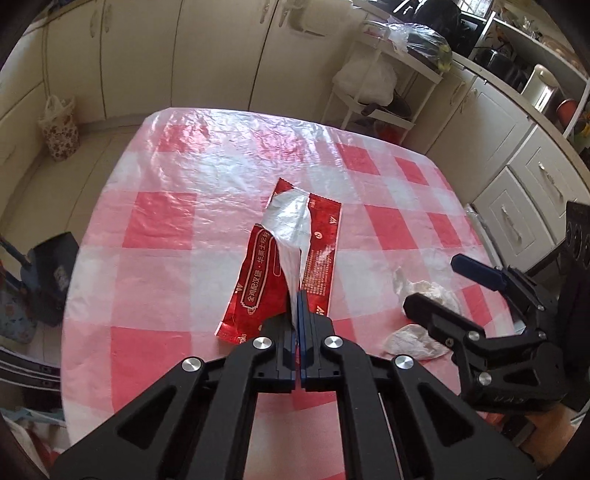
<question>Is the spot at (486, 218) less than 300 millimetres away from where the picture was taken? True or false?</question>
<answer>false</answer>
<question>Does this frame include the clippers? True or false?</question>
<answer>false</answer>
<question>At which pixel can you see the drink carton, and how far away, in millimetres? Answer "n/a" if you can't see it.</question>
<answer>n/a</answer>
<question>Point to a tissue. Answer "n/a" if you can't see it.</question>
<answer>(438, 295)</answer>
